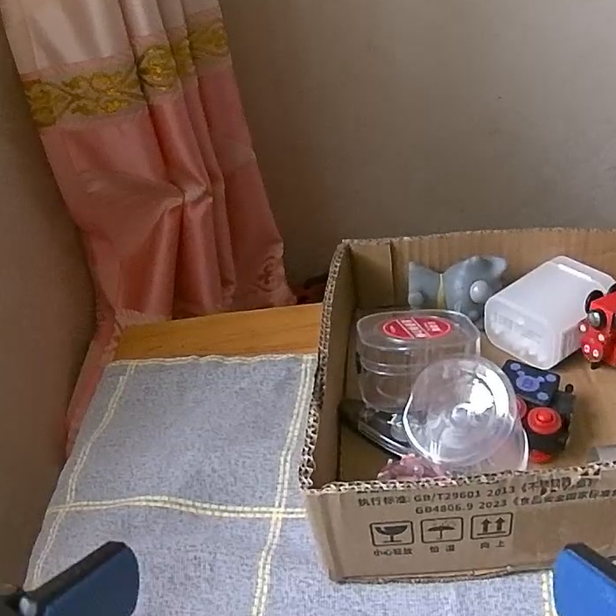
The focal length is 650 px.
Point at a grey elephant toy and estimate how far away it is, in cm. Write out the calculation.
Pixel: (467, 283)
Opposite edges: (408, 290), (499, 290)
Size in pixels = 499 - 408 = 91 px
Real size ≈ 6.5 cm
Distance from the camera = focal length · real size / size in pixels = 650 · 6.5 / 91 = 46.4 cm
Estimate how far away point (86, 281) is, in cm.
80.6
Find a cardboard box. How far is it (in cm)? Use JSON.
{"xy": [511, 520], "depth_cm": 30.2}
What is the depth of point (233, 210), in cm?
82.3
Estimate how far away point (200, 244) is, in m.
0.737
